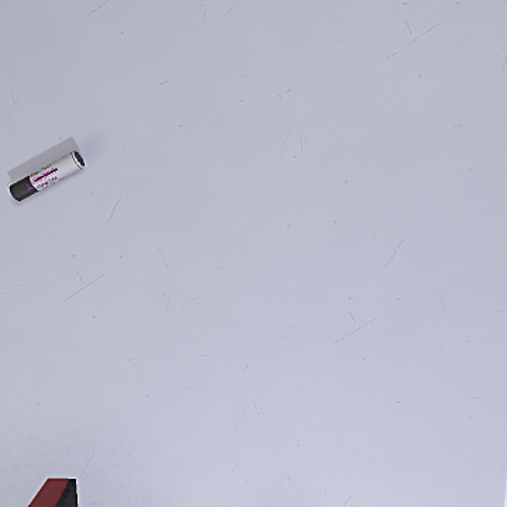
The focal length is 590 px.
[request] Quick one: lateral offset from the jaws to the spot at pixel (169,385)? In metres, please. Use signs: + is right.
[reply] -0.059
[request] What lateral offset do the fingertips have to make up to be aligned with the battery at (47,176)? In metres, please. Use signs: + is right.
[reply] -0.125
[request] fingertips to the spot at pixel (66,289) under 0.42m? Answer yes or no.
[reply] yes
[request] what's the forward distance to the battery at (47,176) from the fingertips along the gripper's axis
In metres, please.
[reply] 0.207
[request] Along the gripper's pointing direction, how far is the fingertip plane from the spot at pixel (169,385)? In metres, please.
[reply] 0.213
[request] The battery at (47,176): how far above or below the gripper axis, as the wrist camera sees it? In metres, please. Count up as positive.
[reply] 0.064
